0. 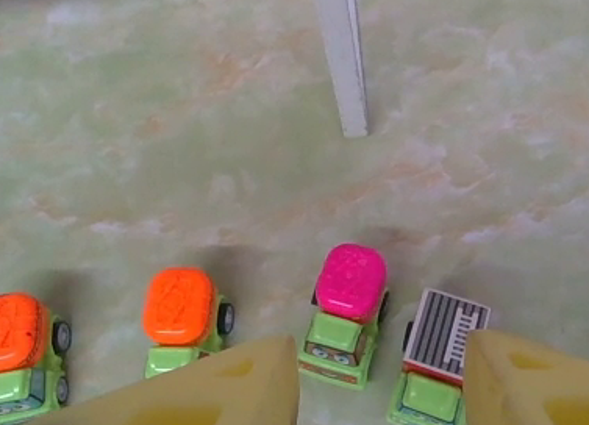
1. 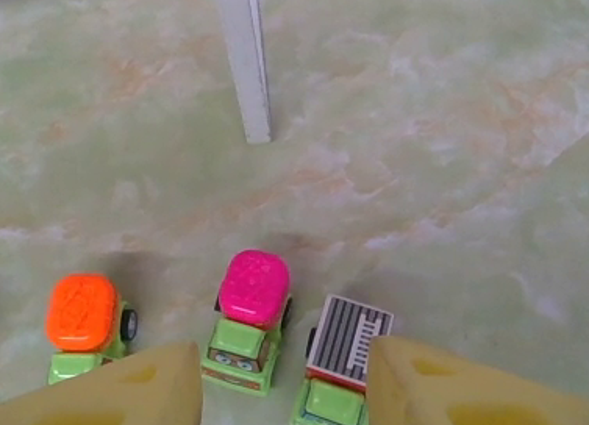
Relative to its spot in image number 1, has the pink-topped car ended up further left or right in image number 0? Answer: right
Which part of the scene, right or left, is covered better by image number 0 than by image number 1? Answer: left
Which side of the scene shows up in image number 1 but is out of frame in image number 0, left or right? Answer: right
